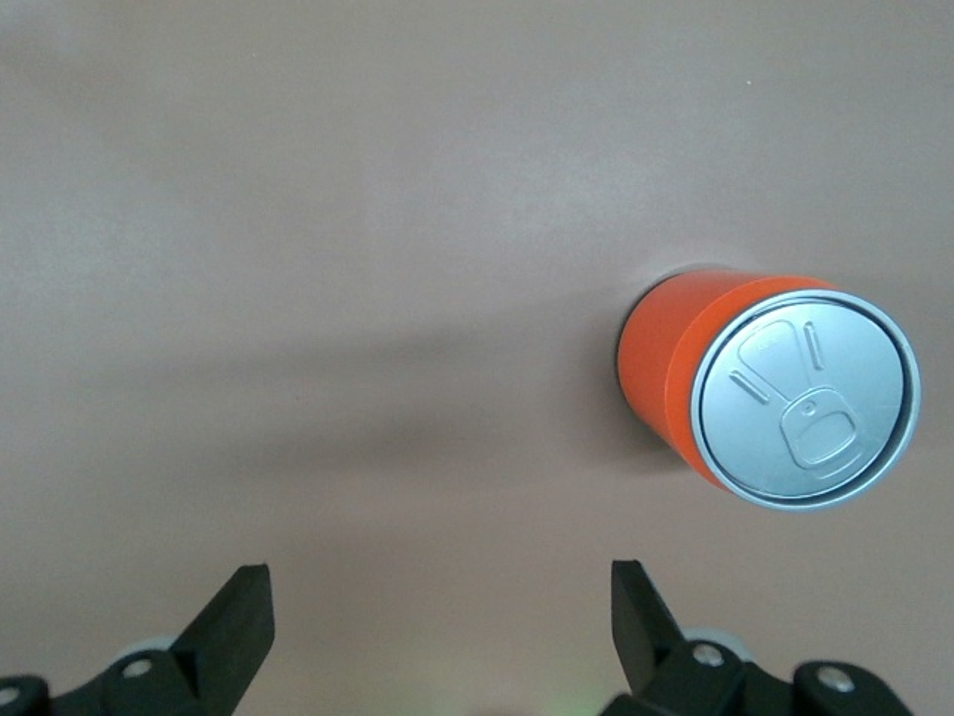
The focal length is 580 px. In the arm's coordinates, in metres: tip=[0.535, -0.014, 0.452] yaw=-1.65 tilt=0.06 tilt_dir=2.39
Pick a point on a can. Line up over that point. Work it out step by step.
Can: at (780, 381)
Going straight down, the gripper lands at: (483, 345)
Gap right in the picture ~ 0.217 m
Gap up in the picture ~ 0.002 m
Picture right, in the arm's axes = (cos(yaw), sin(yaw)) = (cos(-1.65), sin(-1.65)) = (-0.079, -0.997)
Picture up, in the arm's axes = (-sin(yaw), cos(yaw)) = (0.997, -0.079)
Move = gap right * picture right + gap up * picture up = 0.217 * (-0.079, -0.997) + 0.002 * (0.997, -0.079) = (-0.015, -0.217) m
Target = tip + move = (0.535, -0.014) + (-0.015, -0.217) = (0.520, -0.231) m
Distance to move = sqrt((-0.015)**2 + (-0.217)**2) = 0.218 m
Already lined up (within 0.02 m)? 0.218 >= 0.02, so no
